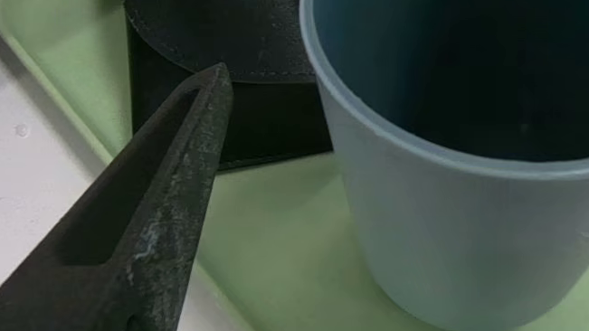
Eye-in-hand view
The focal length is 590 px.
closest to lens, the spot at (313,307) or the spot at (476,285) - the spot at (476,285)
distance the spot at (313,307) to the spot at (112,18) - 6 inches
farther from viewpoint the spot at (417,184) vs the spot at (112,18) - the spot at (112,18)
